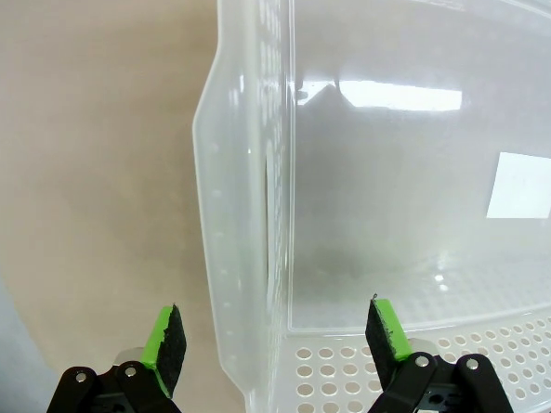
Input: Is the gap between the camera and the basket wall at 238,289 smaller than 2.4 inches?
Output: No.
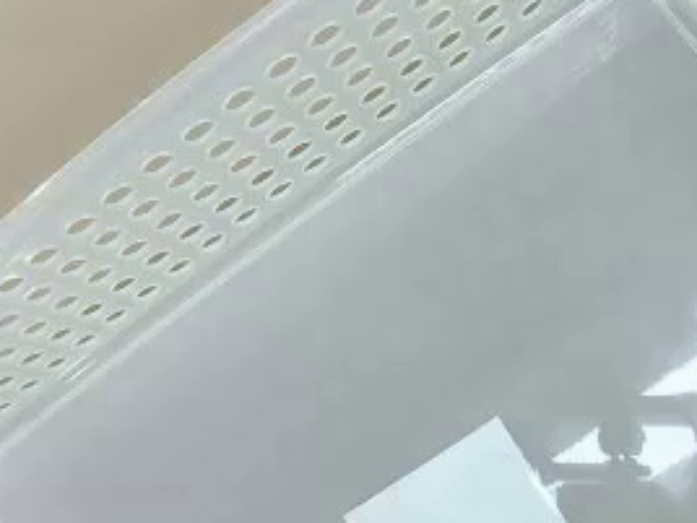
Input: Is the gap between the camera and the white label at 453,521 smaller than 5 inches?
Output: No.
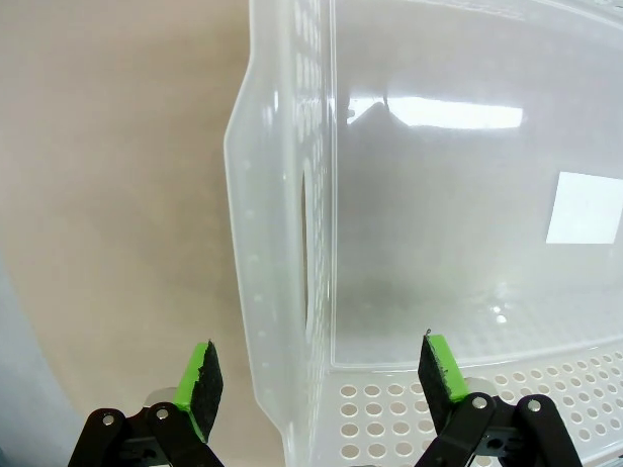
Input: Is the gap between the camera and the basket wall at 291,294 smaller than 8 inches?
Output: Yes.
